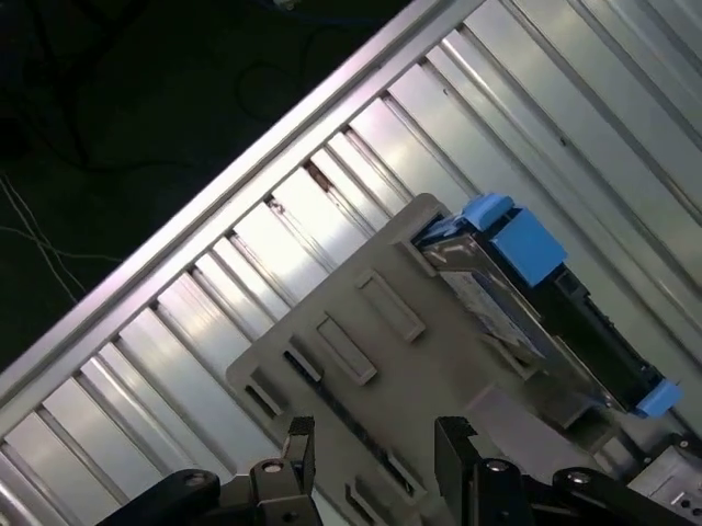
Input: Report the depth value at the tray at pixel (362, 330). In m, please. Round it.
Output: 0.32 m
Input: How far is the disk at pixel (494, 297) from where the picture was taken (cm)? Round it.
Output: 21 cm
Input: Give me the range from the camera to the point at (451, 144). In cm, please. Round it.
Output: 33 cm
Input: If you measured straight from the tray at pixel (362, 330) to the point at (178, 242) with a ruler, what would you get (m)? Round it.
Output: 0.16 m
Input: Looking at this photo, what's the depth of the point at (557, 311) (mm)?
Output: 176 mm
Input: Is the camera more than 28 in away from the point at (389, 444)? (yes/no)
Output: No
